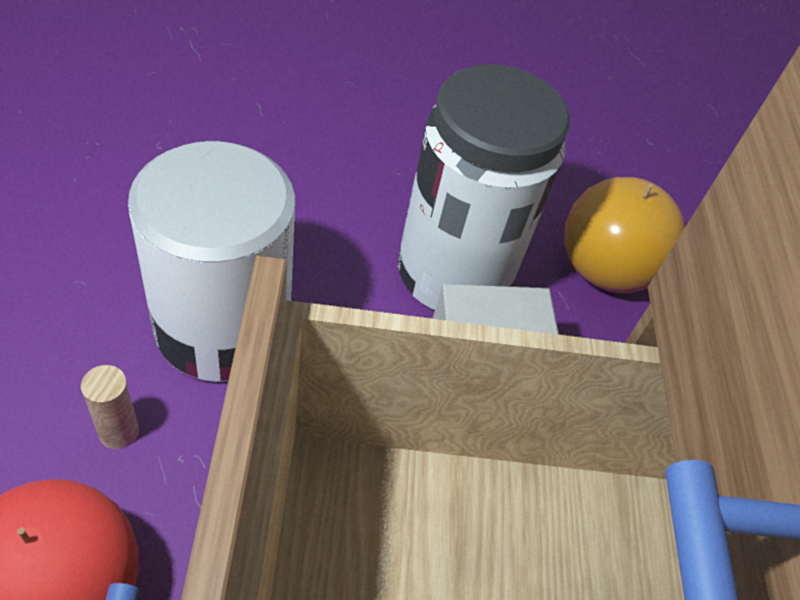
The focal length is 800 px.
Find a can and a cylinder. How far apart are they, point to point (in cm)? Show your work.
Can: pixel (207, 246), depth ~ 34.5 cm
Cylinder: pixel (110, 406), depth ~ 36.7 cm
Offset across the image ~ 8.7 cm
Depth offset = 36.7 - 34.5 = 2.2 cm
Straight-line distance = sqrt(offset across the image**2 + depth offset**2) = sqrt(8.7**2 + 2.2**2) = 9.0 cm
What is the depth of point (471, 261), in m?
0.431
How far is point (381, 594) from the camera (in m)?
0.366
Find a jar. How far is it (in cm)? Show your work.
Pixel: (481, 179)
Edge pixels: (415, 176), (544, 203)
Size in the image = sqrt((544 - 415)**2 + (203 - 176)**2) = 132 px
Real size ~ 6.8 cm
Depth = focal length * real size / size in the image = 800 * 6.8 / 132 = 41.2 cm
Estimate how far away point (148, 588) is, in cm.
36.4
